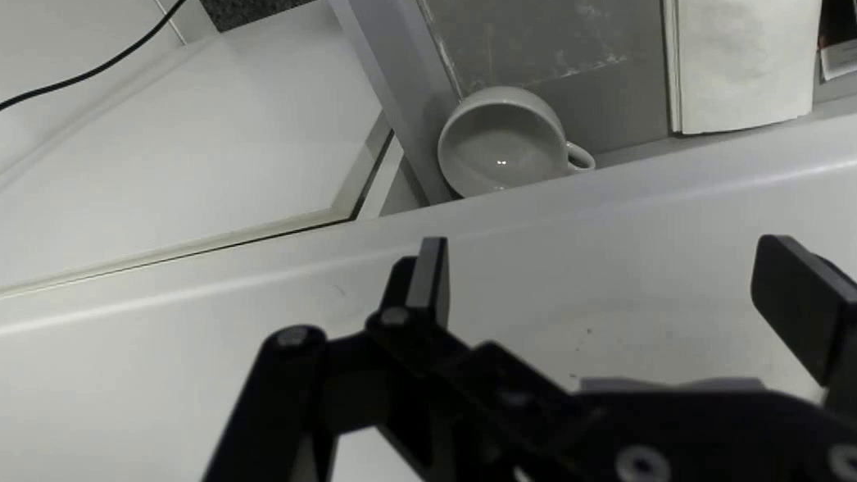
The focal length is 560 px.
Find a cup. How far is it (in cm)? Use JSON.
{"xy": [507, 146], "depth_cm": 44.8}
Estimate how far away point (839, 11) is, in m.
0.381
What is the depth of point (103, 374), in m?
0.381
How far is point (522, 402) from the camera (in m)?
0.084
